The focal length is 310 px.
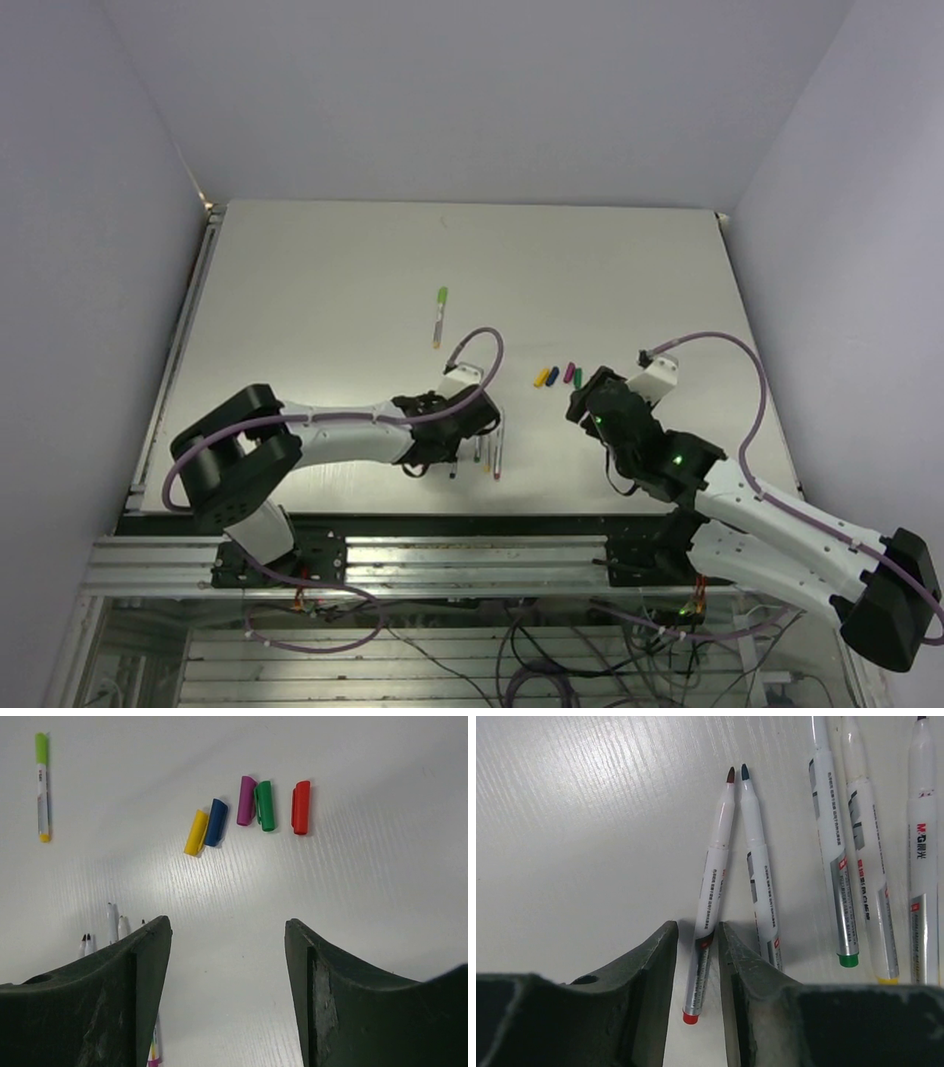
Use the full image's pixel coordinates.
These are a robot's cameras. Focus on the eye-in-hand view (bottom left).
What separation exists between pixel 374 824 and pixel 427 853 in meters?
0.04

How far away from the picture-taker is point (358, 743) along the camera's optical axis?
9.27 inches

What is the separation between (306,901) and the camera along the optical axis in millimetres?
240

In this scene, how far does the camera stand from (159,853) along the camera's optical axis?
30.1cm

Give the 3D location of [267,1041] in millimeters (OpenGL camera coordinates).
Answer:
(26, -118, -243)

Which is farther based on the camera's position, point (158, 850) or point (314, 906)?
point (158, 850)

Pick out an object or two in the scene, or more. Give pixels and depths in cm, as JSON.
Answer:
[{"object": "capped pen", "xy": [41, 787], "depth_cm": 37.3}]

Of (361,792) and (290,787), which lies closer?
(361,792)

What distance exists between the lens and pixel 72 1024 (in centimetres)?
6.3

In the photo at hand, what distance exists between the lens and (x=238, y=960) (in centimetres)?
25.8

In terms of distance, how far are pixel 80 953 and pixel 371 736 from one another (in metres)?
0.34

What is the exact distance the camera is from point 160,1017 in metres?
0.28

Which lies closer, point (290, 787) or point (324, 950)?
point (324, 950)

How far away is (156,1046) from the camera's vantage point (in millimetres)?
278

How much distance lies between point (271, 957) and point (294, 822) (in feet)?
0.36

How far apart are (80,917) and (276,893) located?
0.22 m

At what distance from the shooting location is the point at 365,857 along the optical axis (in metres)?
0.23

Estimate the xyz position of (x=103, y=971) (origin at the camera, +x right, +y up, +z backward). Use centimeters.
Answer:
(-3.5, -2.2, -8.3)
